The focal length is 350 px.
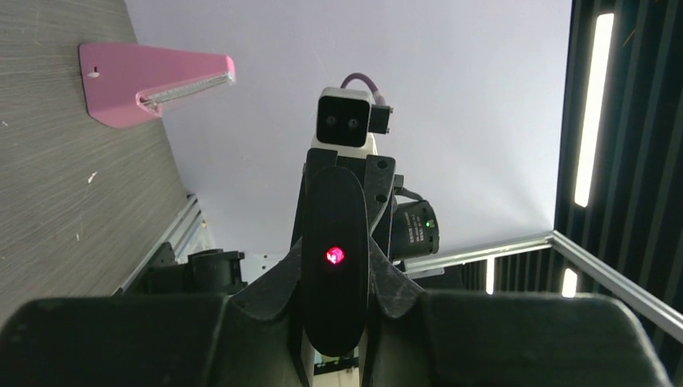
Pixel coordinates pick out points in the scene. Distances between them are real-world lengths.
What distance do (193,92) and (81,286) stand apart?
301mm

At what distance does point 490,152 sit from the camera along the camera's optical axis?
33.97 inches

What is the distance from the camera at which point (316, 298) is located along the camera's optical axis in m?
0.077

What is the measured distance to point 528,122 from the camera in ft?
2.772

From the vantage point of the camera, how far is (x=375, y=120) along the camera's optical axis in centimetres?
28.6

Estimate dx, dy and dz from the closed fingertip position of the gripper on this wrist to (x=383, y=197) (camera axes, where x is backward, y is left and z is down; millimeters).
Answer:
(-89, -32, -16)

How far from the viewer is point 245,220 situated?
0.853m

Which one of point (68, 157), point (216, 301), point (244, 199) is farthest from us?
point (244, 199)

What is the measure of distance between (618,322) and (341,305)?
0.052 metres

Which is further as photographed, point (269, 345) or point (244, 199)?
point (244, 199)

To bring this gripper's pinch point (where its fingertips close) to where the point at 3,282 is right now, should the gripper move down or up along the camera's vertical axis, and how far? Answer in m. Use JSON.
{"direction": "down", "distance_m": 0.063}

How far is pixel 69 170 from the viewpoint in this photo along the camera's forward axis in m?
0.424

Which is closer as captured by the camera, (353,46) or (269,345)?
(269,345)

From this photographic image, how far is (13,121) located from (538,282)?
345.8 cm

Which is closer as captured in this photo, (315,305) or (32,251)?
(315,305)

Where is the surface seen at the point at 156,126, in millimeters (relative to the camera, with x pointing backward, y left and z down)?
(-684, 366, -135)

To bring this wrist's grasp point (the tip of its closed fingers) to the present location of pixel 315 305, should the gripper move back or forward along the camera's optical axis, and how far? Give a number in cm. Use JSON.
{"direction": "back", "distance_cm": 7.2}

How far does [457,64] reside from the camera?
77.4cm

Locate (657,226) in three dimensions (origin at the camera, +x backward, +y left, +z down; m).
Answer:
(-1.921, -1.765, 0.178)

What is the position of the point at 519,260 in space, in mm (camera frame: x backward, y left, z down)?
(-3204, -1653, 616)

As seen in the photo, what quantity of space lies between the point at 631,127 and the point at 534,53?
1.735 m

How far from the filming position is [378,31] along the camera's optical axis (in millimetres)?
731

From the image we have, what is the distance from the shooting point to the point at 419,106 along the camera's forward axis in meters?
0.800

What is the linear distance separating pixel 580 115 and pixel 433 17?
83.64 inches

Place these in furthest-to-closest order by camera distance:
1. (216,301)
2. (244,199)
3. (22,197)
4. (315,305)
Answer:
(244,199), (22,197), (315,305), (216,301)

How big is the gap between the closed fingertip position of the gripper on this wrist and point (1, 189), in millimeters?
370

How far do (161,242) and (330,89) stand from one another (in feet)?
1.608
